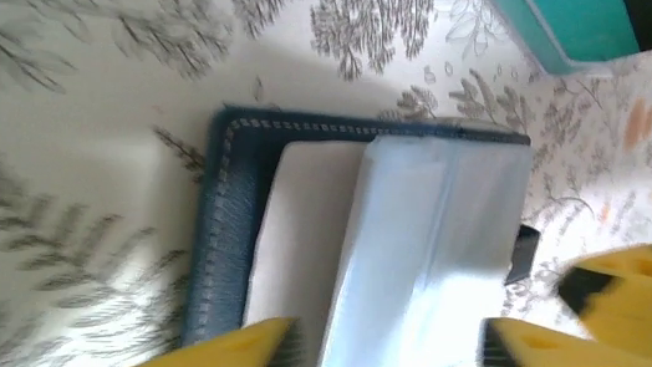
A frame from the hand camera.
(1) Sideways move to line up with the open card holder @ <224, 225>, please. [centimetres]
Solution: left by 3.8
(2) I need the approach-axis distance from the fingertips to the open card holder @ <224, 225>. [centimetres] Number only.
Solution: 2.3
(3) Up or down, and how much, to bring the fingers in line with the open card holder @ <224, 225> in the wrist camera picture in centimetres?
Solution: up by 1.1
